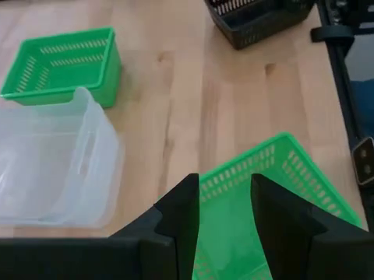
How far must the end effector move forward until its tips are level with the green basket at 235,214, in cm? Round it. Answer: 15
I'm aiming for the green basket at 235,214: left or right from here? Answer: right
Which vertical adjustment, up or down in the camera picture, aims the jaws straight at the green basket at 235,214? Answer: down
